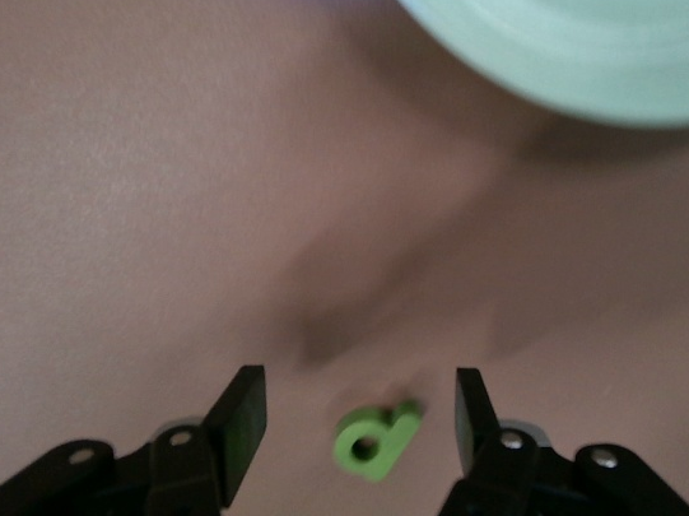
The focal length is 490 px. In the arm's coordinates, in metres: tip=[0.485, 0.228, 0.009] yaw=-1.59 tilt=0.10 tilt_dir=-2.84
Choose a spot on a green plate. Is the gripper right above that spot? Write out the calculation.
Green plate: pixel (614, 13)
Spot straight below the gripper: (364, 363)
Error right in the image ~ 0.081 m
Error up in the image ~ 0.121 m
Image right, in the arm's axes = (cos(yaw), sin(yaw)) = (cos(-1.59), sin(-1.59)) = (-0.019, -1.000)
Image up, in the arm's axes = (-sin(yaw), cos(yaw)) = (1.000, -0.019)
Move = error right * image right + error up * image up = 0.081 * (-0.019, -1.000) + 0.121 * (1.000, -0.019) = (0.119, -0.083) m
Goal = tip + move = (0.485, 0.228) + (0.119, -0.083) = (0.604, 0.145) m
Distance to move = sqrt(0.119**2 + (-0.083)**2) = 0.145 m
Lined up (within 0.02 m)? 0.145 >= 0.02, so no
